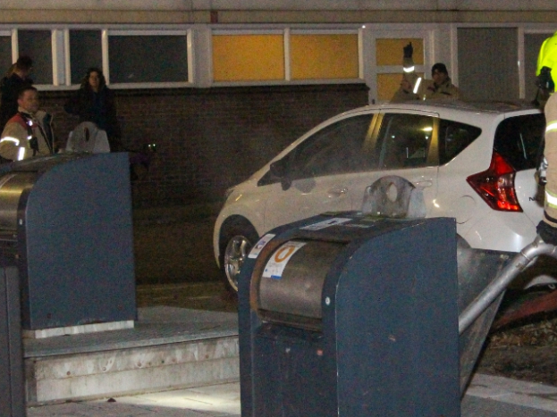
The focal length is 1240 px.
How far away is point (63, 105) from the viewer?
20.7 meters

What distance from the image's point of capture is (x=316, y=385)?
570 centimetres

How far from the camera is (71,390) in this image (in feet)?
24.1

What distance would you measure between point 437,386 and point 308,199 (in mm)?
4405

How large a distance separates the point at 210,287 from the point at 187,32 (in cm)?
1065

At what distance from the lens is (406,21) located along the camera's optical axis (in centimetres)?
2327

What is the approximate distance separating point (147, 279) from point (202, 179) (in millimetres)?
9071

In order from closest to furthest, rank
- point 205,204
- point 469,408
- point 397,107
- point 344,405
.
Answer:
point 344,405
point 469,408
point 397,107
point 205,204

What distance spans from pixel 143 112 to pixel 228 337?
13.7 metres

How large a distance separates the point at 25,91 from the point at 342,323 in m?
5.99

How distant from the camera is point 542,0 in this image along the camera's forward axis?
24.5 metres

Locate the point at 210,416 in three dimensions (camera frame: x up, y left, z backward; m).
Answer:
(-1.16, 0.38, -6.92)

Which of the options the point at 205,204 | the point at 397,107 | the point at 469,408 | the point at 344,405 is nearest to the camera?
the point at 344,405

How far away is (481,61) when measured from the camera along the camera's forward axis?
24.2 m

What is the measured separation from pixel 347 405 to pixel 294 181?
16.0ft

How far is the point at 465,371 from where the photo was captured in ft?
21.0

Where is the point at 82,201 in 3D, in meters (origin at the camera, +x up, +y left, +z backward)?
(0.05, 1.26, -8.12)

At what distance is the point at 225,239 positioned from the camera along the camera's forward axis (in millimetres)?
11177

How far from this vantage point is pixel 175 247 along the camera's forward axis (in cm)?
1581

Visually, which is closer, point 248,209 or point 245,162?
point 248,209

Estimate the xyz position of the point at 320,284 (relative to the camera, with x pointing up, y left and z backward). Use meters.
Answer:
(-0.35, -0.19, -5.64)

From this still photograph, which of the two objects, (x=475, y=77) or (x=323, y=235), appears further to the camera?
(x=475, y=77)

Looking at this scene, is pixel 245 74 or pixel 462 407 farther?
pixel 245 74
